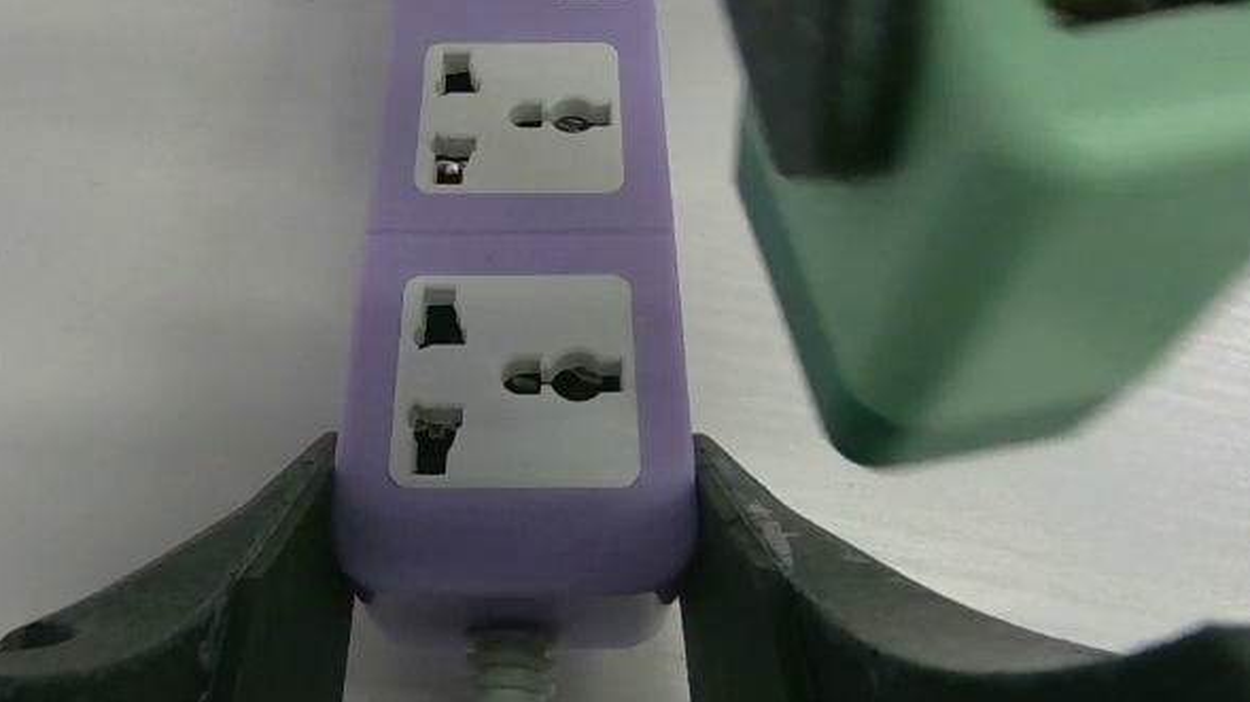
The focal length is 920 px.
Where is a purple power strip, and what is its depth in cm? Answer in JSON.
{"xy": [559, 556], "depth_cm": 11.4}
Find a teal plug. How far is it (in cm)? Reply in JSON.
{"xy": [1164, 92], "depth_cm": 4.7}
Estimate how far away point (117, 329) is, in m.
0.175
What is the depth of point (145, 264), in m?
0.181
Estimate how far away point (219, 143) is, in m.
0.195
